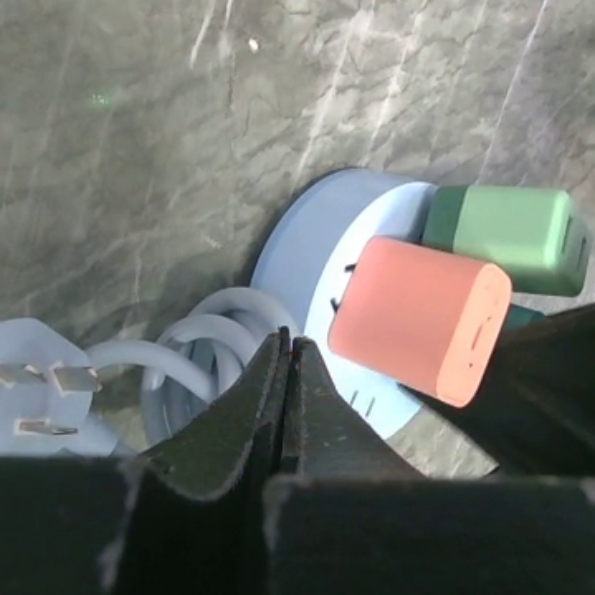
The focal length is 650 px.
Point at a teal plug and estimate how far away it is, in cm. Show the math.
Location: (523, 228)
Edges: (425, 229), (589, 246)
Apparent size = √((589 - 425)² + (246 - 229)²) = 165 px
Physical size ≈ 5.4 cm
Distance from the camera = focal length × physical size / apparent size = 650 × 5.4 / 165 = 21.3 cm
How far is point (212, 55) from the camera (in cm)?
18.9
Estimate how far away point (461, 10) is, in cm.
25.4
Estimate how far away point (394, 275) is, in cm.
19.8
